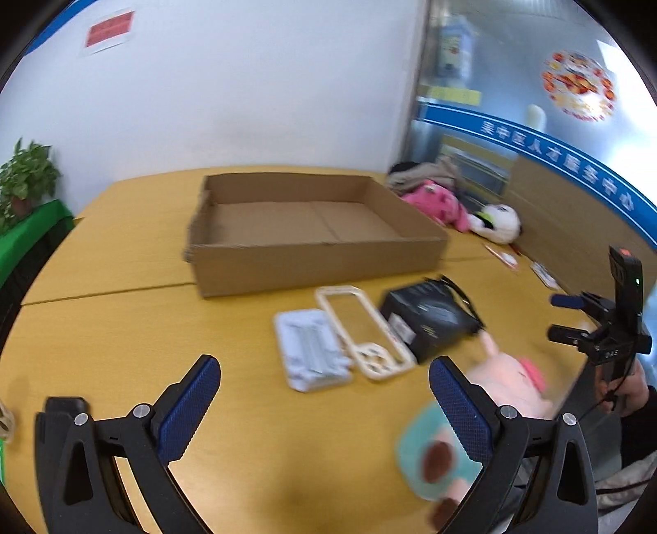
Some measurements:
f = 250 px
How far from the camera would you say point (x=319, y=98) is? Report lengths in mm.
876
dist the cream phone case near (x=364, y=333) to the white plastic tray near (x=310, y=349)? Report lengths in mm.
88
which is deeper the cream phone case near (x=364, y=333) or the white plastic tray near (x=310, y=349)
cream phone case
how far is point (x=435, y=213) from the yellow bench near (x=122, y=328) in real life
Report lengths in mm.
751
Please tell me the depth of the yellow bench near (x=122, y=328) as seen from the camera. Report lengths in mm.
251
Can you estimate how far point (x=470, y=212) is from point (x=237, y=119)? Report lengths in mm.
1047
